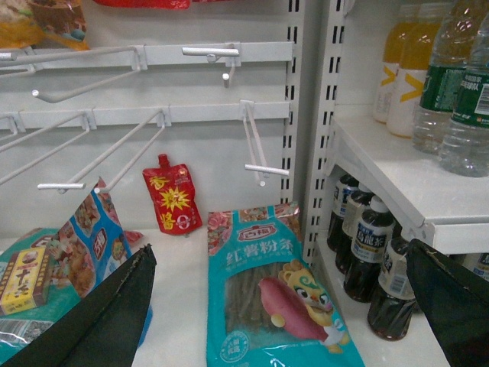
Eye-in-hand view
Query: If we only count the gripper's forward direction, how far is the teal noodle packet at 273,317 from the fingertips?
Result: 0.205 m.
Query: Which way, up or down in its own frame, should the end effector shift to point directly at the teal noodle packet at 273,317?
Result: Down.
